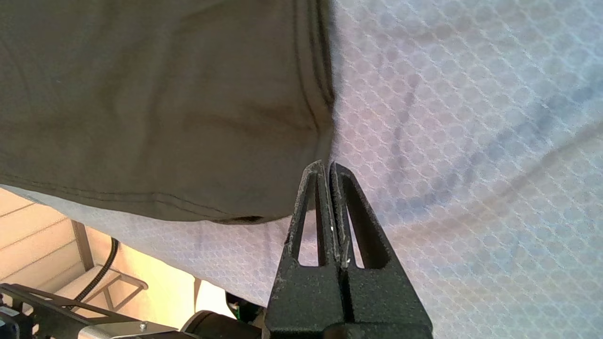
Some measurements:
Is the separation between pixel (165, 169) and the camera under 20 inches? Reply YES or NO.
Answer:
YES
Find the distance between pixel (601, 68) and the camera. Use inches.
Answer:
4.6 inches
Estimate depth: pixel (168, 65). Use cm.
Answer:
18.4 centimetres
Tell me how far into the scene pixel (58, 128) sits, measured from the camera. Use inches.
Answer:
9.2 inches
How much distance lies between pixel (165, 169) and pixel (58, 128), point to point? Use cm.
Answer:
9.9 centimetres
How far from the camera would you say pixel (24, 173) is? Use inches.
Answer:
10.7 inches
